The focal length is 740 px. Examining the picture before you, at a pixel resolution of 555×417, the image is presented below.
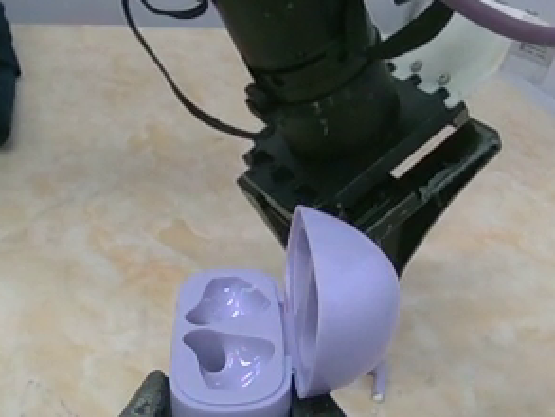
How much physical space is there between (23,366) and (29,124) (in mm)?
239

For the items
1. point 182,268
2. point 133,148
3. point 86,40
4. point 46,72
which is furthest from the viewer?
point 86,40

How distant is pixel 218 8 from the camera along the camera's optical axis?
29.6 centimetres

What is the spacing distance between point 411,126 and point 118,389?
0.188m

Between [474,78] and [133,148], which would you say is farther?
[133,148]

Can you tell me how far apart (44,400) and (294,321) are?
0.253 metres

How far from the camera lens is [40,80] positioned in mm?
604

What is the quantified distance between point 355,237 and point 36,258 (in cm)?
33.6

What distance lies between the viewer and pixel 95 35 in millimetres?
696

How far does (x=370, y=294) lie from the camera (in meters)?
0.119

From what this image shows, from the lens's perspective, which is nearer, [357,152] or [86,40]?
[357,152]

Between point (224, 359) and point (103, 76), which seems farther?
point (103, 76)

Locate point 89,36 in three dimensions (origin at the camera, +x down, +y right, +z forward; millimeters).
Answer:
(-155, -171, 692)

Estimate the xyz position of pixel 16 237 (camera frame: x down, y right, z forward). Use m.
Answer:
(0.018, -0.156, 0.439)

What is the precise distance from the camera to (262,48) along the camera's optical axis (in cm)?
29.9

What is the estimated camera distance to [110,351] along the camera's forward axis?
38.0cm

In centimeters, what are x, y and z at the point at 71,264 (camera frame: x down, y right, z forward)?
(3.3, -12.0, 42.9)

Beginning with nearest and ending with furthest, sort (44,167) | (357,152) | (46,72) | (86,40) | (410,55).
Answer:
(357,152)
(410,55)
(44,167)
(46,72)
(86,40)

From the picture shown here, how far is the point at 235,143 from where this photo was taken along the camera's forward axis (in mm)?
590

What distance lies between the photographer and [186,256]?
459 mm

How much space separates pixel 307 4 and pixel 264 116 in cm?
6.0

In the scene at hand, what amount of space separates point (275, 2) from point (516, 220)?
366mm

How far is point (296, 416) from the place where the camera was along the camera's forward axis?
0.118m
